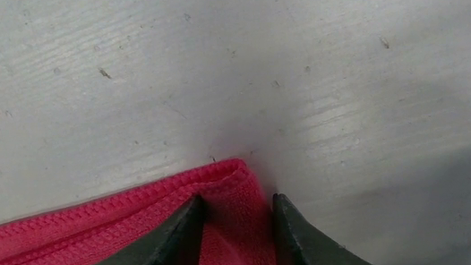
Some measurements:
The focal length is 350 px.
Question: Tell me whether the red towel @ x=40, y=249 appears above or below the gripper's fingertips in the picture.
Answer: below

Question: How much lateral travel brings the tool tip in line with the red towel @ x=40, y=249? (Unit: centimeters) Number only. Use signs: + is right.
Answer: -8.9

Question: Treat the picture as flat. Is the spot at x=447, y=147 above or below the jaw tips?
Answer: above

